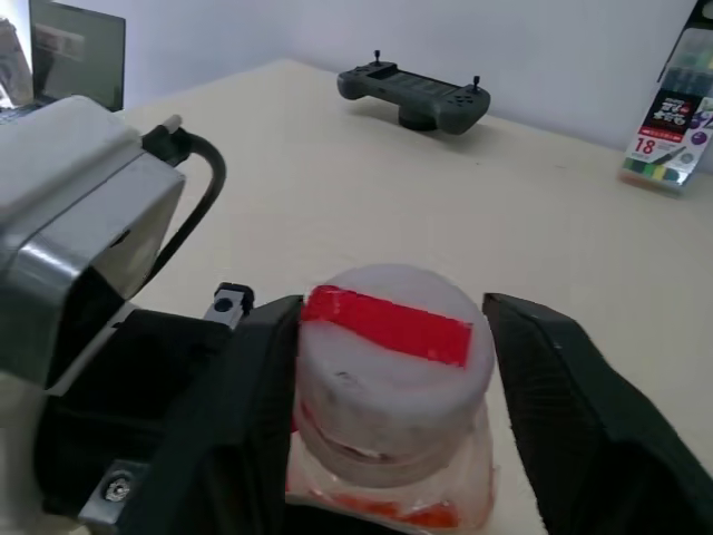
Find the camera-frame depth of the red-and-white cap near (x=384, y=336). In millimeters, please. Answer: 86 millimeters
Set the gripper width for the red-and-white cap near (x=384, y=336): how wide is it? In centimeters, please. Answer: 3.7 centimeters
